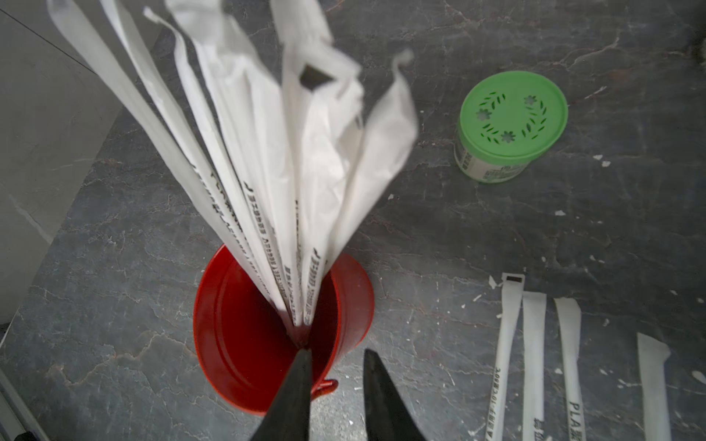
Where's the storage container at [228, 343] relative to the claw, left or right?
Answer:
left
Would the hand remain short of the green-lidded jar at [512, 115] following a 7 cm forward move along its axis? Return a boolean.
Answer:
true
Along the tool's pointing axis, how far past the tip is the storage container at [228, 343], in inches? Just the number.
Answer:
1.8
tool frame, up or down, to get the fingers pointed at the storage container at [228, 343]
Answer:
down
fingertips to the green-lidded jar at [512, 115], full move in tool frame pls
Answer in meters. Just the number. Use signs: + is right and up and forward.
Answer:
[0.126, 0.072, 0.135]
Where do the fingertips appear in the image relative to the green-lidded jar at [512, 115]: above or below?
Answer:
below
